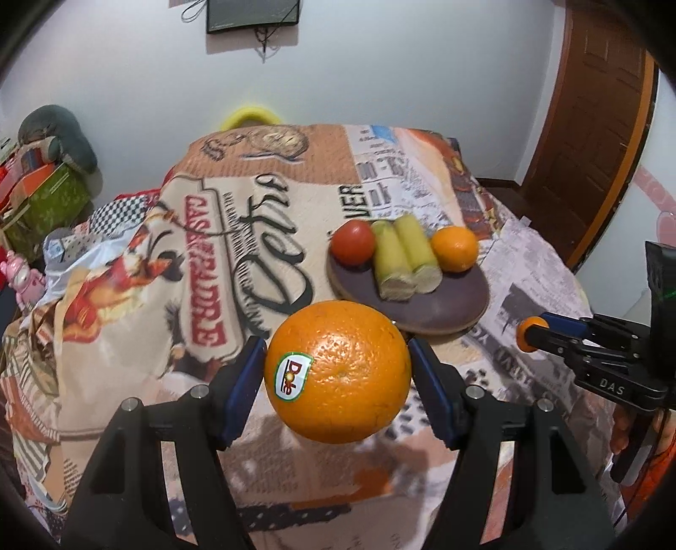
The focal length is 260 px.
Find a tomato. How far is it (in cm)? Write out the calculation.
Pixel: (353, 243)
Edges: (330, 252), (374, 235)
Size in the image = sqrt((374 - 330)^2 + (252 - 235)^2) = 47 px
Physical size: about 4.9 cm
Distance from the camera = focal length * physical size / size in the image = 260 * 4.9 / 47 = 27.1 cm
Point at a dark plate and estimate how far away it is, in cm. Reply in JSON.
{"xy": [459, 302], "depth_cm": 26.4}
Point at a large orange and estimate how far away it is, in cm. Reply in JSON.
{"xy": [336, 361], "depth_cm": 9.2}
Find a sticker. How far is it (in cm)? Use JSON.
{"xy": [294, 365], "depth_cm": 9.3}
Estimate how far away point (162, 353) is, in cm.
19.6
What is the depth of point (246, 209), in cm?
34.3
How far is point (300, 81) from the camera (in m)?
0.95
